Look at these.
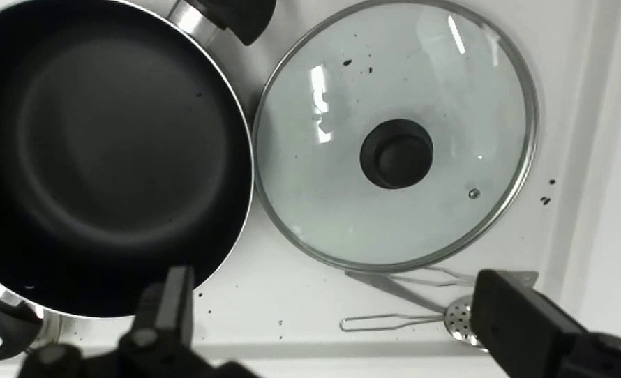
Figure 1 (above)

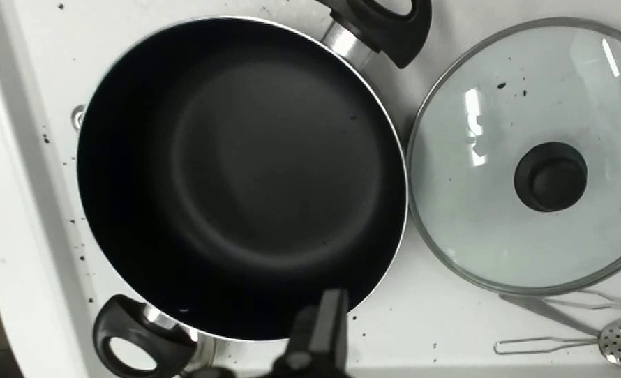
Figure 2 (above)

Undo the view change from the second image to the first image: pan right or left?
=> left
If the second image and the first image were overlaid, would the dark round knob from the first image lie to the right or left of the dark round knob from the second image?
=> left
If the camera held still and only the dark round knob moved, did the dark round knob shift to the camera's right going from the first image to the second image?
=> yes
